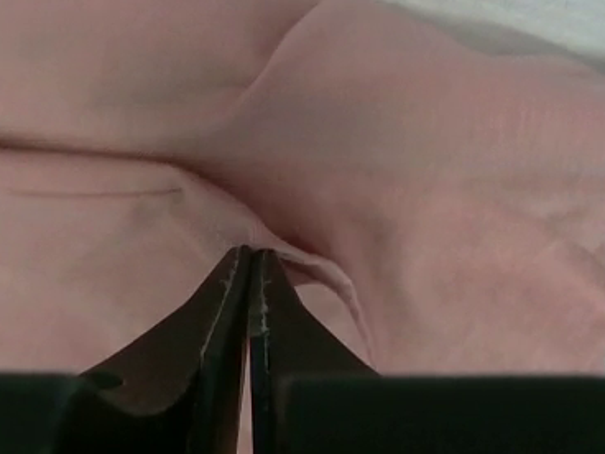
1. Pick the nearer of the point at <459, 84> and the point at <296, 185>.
The point at <459, 84>.
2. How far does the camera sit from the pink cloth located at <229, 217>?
176 millimetres.
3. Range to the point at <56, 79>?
160 millimetres.
